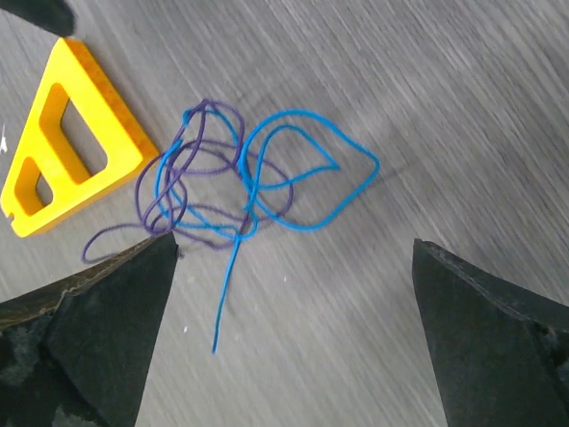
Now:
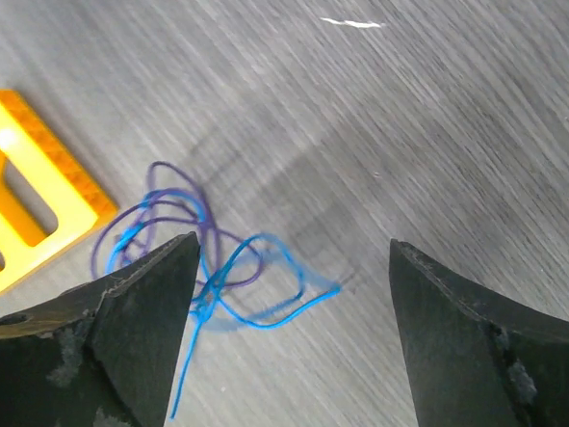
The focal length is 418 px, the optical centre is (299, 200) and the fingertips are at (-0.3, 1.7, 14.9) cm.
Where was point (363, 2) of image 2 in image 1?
out of view
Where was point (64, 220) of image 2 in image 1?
[113, 160]
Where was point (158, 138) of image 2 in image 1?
[207, 91]
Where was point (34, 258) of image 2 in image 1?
[79, 195]
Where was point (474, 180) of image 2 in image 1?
[498, 145]
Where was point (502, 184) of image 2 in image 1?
[524, 150]
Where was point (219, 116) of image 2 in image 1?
[266, 73]
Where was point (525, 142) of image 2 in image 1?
[549, 109]
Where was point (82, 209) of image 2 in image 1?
[130, 151]
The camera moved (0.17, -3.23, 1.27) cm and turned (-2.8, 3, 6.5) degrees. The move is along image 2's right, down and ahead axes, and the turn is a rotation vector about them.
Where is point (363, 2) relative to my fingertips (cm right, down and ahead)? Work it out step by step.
In image 1: out of view, so can't triangulate
Depth ≈ 16.3 cm
Right of the camera = (x − centre x) × depth / focal length = (363 − 299) × 16.3 / 418 = 2.5 cm
Down from the camera = (y − centre y) × depth / focal length = (2 − 200) × 16.3 / 418 = -7.7 cm
From the fingertips = (right, down, depth) − fingertips = (2.5, -7.7, 16.3) − (-0.3, 1.7, 14.9) = (2.8, -9.4, 1.4) cm
Is that point where the fingertips would close? no
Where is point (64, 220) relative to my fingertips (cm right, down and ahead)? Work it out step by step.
In image 1: (113, 160)
Lens distortion: small
Corrected for the turn = (113, 160) rotated by (2.8, -3, -6.5) degrees = (81, 161)
Parallax in y = 161 − 220 = -59 px
Pixels from centre = 161 − 200 = -39 px
Depth = (focal length × move down − pixels from centre × move ahead) / parallax = (418 × (-3.23) − (-39) × 1.27) / (-59) = (-1350.14 − (-49.53)) / (-59) = -1300.61 / (-59) = 22.0 cm
Right of the camera = (x − centre x) × depth / focal length = (64 − 299) × 22.0 / 418 = -12.4 cm
Down from the camera = (y − centre y) × depth / focal length = (220 − 200) × 22.0 / 418 = 1.1 cm
From the fingertips = (right, down, depth) − fingertips = (-12.4, 1.1, 22.0) − (-0.3, 1.7, 14.9) = (-12.1, -0.6, 7.1) cm
Is that point where the fingertips would close? no
